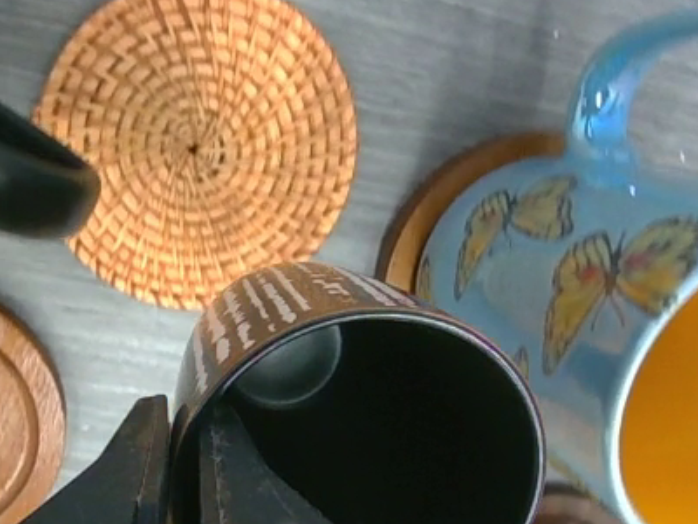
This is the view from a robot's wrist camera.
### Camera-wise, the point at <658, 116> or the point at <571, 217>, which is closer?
That's the point at <571, 217>.

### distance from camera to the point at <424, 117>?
Somewhere near 10.8 inches.

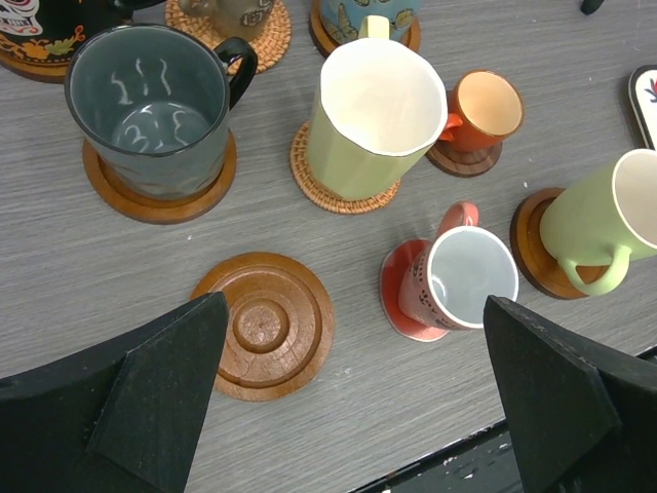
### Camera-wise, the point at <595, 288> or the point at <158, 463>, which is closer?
That's the point at <158, 463>.

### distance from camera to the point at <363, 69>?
Somewhere near 10.9 inches.

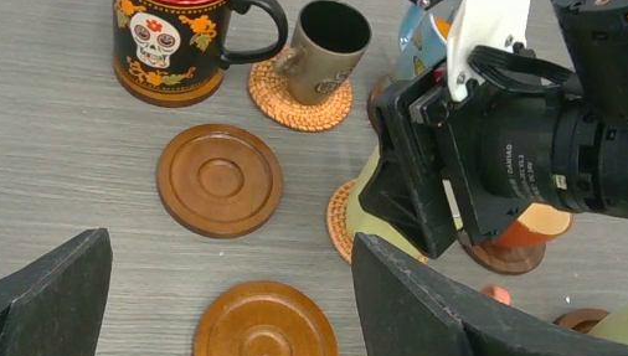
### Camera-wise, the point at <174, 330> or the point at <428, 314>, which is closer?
That's the point at <428, 314>.

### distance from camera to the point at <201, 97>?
Somewhere near 19.7 inches.

